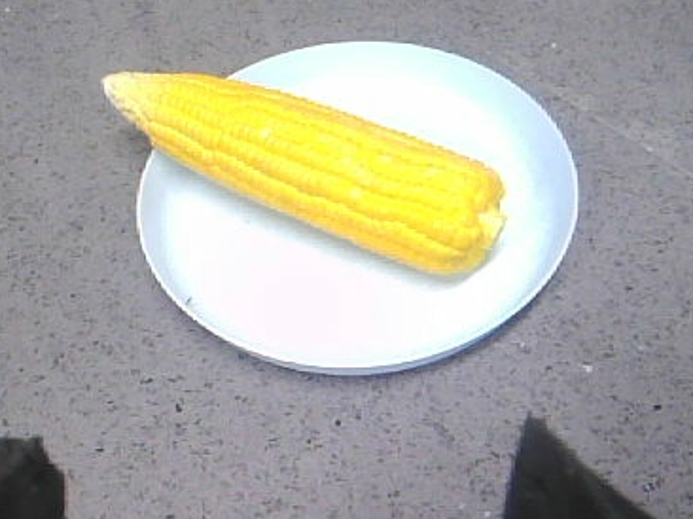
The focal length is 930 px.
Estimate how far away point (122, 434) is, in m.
0.352
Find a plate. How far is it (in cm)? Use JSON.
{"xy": [290, 292], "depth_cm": 37.9}
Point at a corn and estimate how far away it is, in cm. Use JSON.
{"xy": [375, 186], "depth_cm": 35.2}
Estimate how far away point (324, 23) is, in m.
0.490
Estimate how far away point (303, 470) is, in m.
0.336
